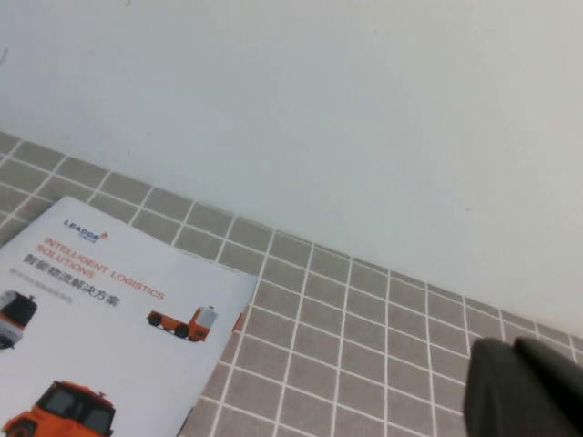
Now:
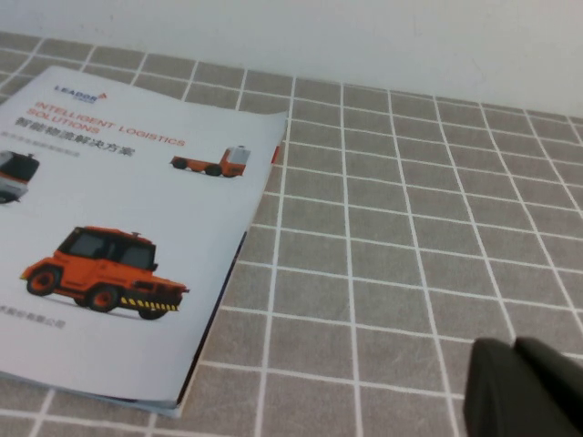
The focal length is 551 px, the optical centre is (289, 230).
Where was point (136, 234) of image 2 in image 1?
[101, 395]
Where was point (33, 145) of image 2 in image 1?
[35, 286]
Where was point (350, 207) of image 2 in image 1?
[287, 387]
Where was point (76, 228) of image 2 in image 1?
[55, 382]
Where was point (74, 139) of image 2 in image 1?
[70, 283]
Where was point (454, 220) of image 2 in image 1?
[370, 416]
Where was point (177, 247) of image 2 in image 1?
[132, 415]
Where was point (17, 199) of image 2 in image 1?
[12, 346]
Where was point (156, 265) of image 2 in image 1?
[111, 431]
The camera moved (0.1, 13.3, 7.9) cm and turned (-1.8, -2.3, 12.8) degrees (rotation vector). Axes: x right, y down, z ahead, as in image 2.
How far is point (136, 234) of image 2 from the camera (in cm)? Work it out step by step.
In image 1: (101, 395)
Lens distortion: small
Corrected for the turn = (101, 395) rotated by (1.8, 2.3, -12.8) degrees = (165, 409)
Shift in y = 409 - 234 = 175 px
Pixels from centre = 409 - 230 = 179 px
Depth = (focal length × move down - pixels from centre × move ahead) / shift = (551 × 13.3 - 179 × 7.9) / 175 = (7328.3 - 1414.1) / 175 = 5914.2 / 175 = 33.8 cm
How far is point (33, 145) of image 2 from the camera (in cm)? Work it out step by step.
In image 1: (35, 286)
Lens distortion: small
Corrected for the turn = (35, 286) rotated by (1.8, 2.3, -12.8) degrees = (78, 319)
Shift in y = 319 - 145 = 174 px
Pixels from centre = 319 - 230 = 89 px
Depth = (focal length × move down - pixels from centre × move ahead) / shift = (551 × 13.3 - 89 × 7.9) / 174 = (7328.3 - 703.1) / 174 = 6625.2 / 174 = 38.1 cm
